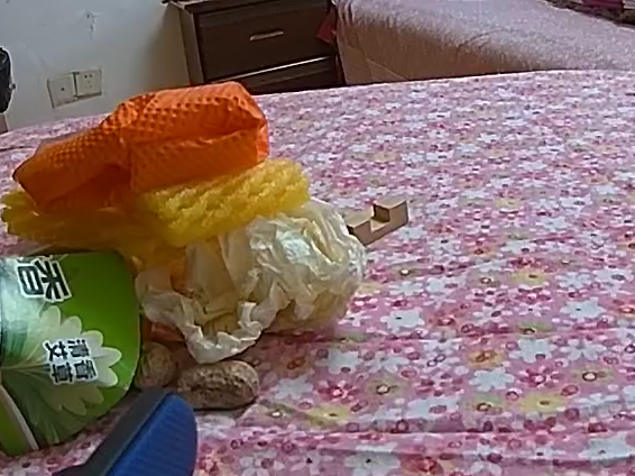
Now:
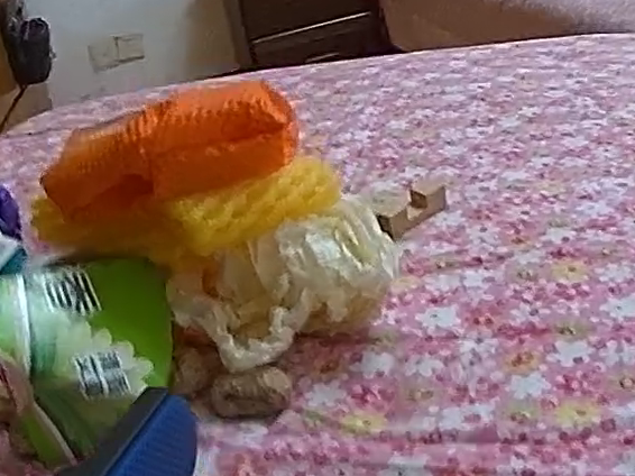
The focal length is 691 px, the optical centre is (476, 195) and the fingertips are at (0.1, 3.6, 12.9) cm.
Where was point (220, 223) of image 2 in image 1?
[195, 215]
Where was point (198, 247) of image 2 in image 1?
[172, 238]
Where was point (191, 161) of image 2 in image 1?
[170, 152]
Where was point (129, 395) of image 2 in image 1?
[99, 383]
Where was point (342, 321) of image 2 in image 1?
[308, 319]
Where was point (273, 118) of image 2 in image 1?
[250, 115]
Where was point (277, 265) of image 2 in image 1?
[247, 260]
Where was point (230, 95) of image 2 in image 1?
[208, 93]
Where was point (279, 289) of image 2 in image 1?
[249, 283]
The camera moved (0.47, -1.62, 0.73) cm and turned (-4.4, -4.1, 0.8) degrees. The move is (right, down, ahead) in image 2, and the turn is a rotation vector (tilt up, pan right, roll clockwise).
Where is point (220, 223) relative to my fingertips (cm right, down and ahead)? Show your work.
In image 1: (195, 215)
Lens distortion: large, but it has little effect on this depth
Without the rotation = (195, 215) rotated by (4.4, 4.1, -0.8) degrees = (251, 166)
Parallax in y = 166 - 223 = -57 px
Pixels from centre = 166 - 195 = -29 px
Depth = (focal length × move down - pixels from centre × move ahead) / parallax = (691 × (-1.62) - (-29) × 0.73) / (-57) = (-1119.42 - (-21.17)) / (-57) = -1098.25 / (-57) = 19.3 cm
Right of the camera ≈ -7.5 cm
Down from the camera ≈ 0.8 cm
From the fingertips = (right, down, depth) - fingertips = (-7.5, 0.8, 19.3) - (0.1, 3.6, 12.9) = (-7.6, -2.8, 6.4) cm
If I closed now, would that point be between the fingertips? no
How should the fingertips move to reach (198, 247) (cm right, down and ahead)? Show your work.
In image 1: (172, 238)
Lens distortion: large, but it has little effect on this depth
Without the rotation = (172, 238) rotated by (4.4, 4.1, -0.8) degrees = (230, 188)
Parallax in y = 188 - 247 = -59 px
Pixels from centre = 188 - 195 = -7 px
Depth = (focal length × move down - pixels from centre × move ahead) / parallax = (691 × (-1.62) - (-7) × 0.73) / (-59) = (-1119.42 - (-5.11)) / (-59) = -1114.31 / (-59) = 18.9 cm
Right of the camera ≈ -8.0 cm
Down from the camera ≈ 1.5 cm
From the fingertips = (right, down, depth) - fingertips = (-8.0, 1.5, 18.9) - (0.1, 3.6, 12.9) = (-8.1, -2.1, 6.0) cm
If I closed now, would that point be between the fingertips? no
